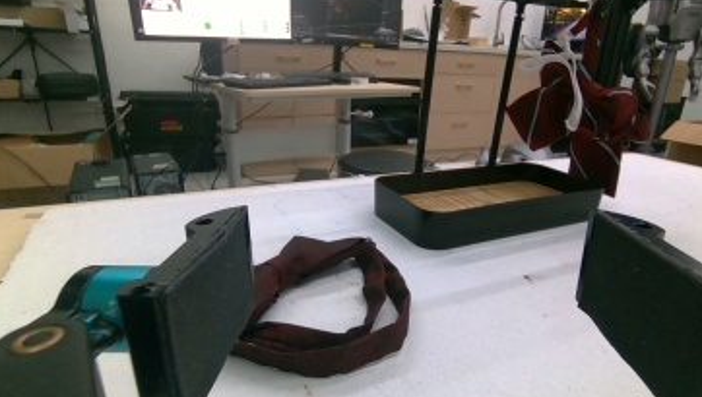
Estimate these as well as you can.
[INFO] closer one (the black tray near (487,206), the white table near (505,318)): The white table
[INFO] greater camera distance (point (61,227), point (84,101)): Point (84,101)
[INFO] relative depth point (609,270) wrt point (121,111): -2.443 metres
